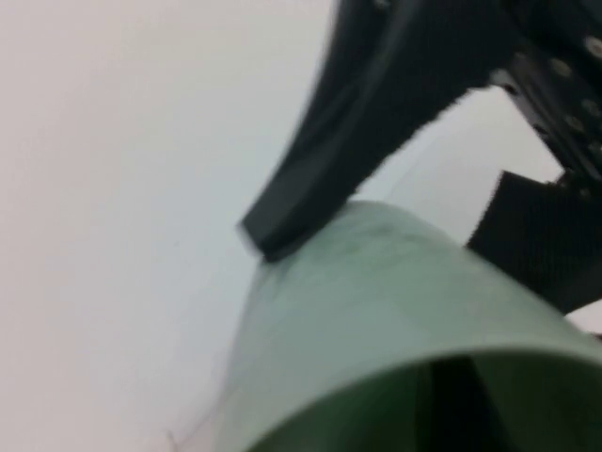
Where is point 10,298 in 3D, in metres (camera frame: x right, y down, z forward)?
(-0.178, 0.041, 0.352)

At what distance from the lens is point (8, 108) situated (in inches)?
12.66

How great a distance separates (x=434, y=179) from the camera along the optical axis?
471 millimetres

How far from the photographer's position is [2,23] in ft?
1.009

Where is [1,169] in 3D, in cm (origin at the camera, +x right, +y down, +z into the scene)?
(-17.1, -3.5, 32.7)

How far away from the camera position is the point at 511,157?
491mm

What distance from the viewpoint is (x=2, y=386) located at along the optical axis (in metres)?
0.365

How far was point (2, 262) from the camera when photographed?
0.345 m

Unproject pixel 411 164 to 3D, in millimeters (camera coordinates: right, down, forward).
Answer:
(88, -54, 463)

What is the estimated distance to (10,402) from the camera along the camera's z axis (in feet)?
1.213

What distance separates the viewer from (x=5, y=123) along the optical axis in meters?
0.323

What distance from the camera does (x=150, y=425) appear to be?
42.3 cm
